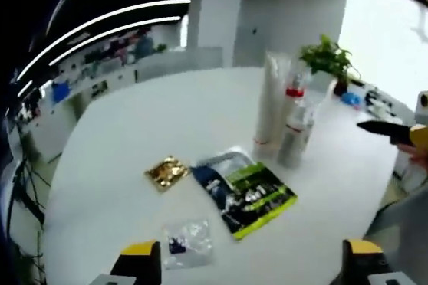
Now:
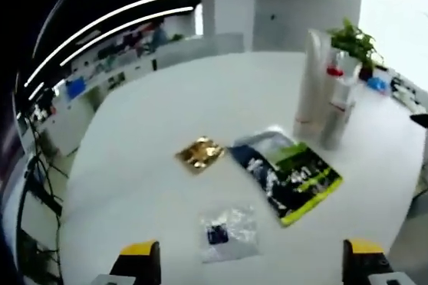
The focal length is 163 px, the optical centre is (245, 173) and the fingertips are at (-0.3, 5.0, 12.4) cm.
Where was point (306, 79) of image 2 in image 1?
[263, 101]
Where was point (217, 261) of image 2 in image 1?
[177, 268]
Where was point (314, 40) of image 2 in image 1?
[272, 64]
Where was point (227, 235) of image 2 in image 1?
[185, 246]
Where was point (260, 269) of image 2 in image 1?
[215, 277]
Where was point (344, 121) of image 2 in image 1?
[302, 140]
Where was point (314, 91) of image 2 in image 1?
[271, 113]
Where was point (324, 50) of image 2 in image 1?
[283, 72]
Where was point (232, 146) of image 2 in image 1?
[194, 166]
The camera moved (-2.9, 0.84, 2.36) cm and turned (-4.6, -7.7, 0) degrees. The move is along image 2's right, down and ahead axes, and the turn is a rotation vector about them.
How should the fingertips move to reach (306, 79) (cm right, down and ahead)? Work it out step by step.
In image 1: (263, 101)
Lens distortion: too large to triangulate
Estimated depth ≈ 19.3 cm
Right of the camera ≈ 8.6 cm
Down from the camera ≈ -13.4 cm
From the fingertips = (right, down, depth) − fingertips = (8.6, -13.4, 19.3) − (-0.3, 5.0, 12.4) = (8.9, -18.4, 6.9) cm
Between the fingers? no
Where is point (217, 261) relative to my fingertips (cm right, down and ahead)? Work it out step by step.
In image 1: (177, 268)
Lens distortion: too large to triangulate
Estimated depth ≈ 15.0 cm
Right of the camera ≈ -3.0 cm
Down from the camera ≈ 9.2 cm
From the fingertips = (right, down, depth) − fingertips = (-3.0, 9.2, 15.0) − (-0.3, 5.0, 12.4) = (-2.7, 4.2, 2.6) cm
Between the fingers? no
